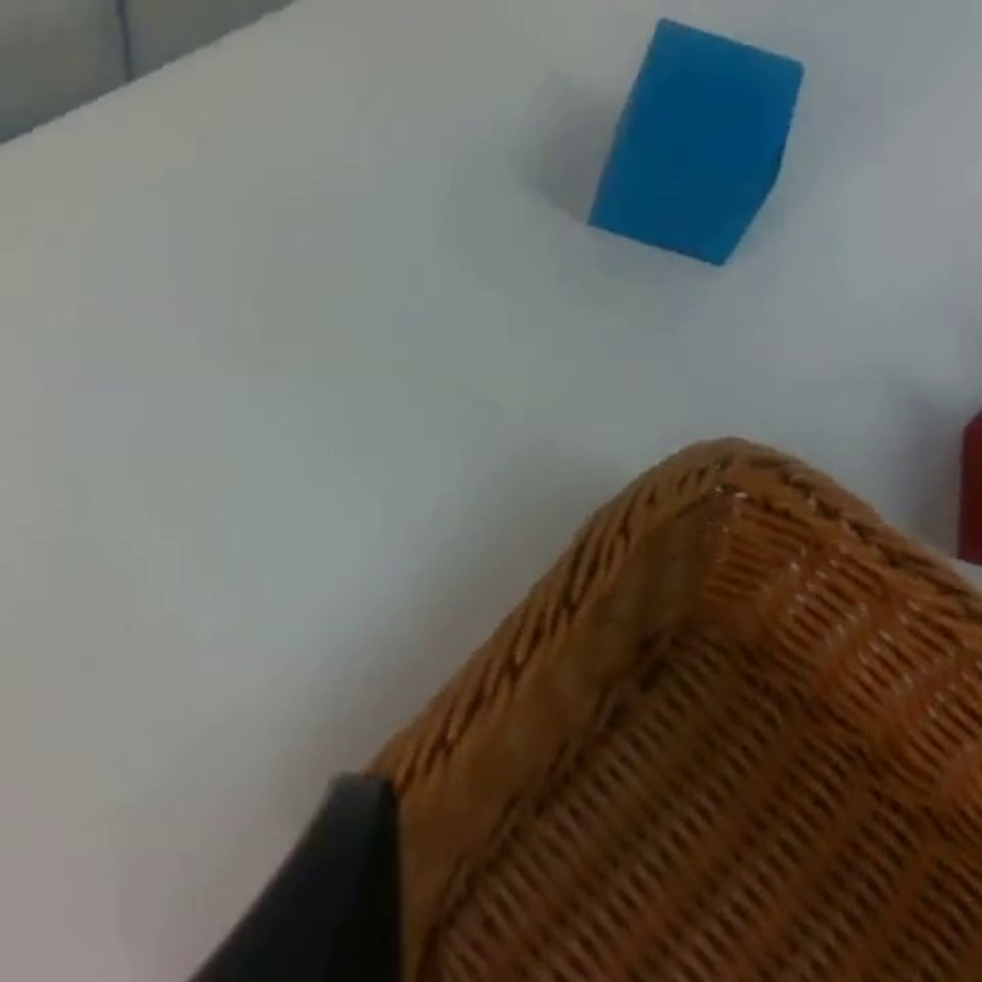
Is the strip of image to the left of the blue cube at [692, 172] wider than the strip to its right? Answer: Yes
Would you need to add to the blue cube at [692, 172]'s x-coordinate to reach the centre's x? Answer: No
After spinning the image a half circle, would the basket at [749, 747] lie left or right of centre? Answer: Left
